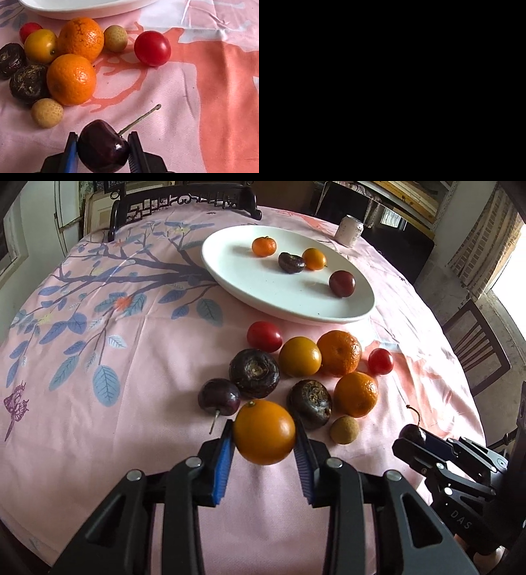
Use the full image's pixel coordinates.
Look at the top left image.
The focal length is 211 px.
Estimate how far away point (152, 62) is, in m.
0.172
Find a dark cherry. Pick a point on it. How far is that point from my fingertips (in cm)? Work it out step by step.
Where the fingertips would meet: pixel (106, 143), depth: about 12.9 cm
Dark cherry: pixel (102, 151), depth: about 10.4 cm
Ahead = object depth - fingertip depth = 10.4 - 12.9 = -2.5 cm
Right of the fingertips: about -0.2 cm
Down from the fingertips: about -0.3 cm
Total distance = sqrt(ahead^2 + right^2 + down^2) = sqrt((-2.5)^2 + (-0.2)^2 + (-0.3)^2) = 2.5 cm
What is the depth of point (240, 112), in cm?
13.8
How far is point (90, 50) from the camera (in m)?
0.179
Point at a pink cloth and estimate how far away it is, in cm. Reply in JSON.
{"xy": [245, 67], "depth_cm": 15.5}
